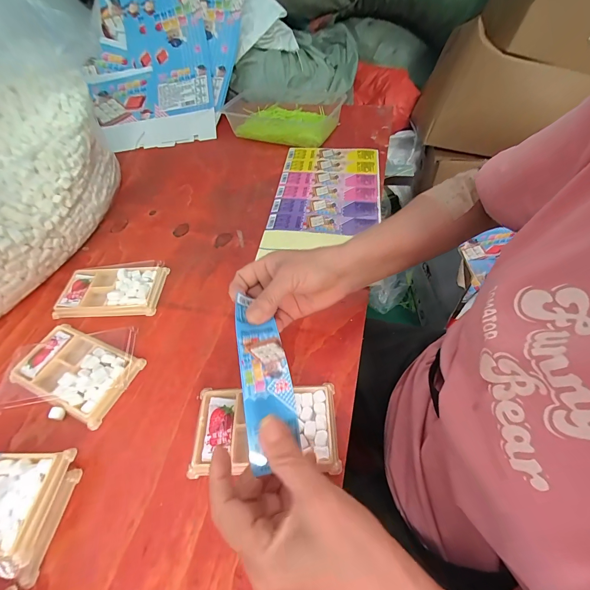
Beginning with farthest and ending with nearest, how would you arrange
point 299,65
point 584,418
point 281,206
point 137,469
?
point 299,65
point 281,206
point 137,469
point 584,418

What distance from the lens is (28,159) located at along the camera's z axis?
1.327 feet

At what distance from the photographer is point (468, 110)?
0.837 metres

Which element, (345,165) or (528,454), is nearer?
(528,454)

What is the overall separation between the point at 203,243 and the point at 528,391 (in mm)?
416

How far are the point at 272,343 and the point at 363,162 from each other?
16.72 inches

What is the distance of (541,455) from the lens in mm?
171

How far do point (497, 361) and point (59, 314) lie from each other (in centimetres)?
48.6

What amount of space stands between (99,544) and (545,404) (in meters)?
0.353

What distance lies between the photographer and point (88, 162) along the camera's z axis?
1.486 feet

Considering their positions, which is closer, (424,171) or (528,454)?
(528,454)

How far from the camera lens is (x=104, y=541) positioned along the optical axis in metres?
0.248

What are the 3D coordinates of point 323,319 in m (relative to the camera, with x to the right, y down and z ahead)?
(0.035, 0.030, 0.358)

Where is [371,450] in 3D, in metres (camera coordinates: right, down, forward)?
(0.107, 0.217, 0.411)

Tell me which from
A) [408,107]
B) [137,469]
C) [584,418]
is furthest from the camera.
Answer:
[408,107]

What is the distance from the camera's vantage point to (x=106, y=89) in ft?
2.229

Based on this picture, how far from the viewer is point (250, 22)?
2.182 feet

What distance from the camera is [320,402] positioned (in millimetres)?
293

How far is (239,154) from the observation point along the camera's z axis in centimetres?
59.8

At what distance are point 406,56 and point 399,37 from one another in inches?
2.57

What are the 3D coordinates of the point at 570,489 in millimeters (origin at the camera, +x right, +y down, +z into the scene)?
(144, 101, 154)

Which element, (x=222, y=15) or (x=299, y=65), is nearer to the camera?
(x=222, y=15)

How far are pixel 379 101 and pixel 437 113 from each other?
0.222m
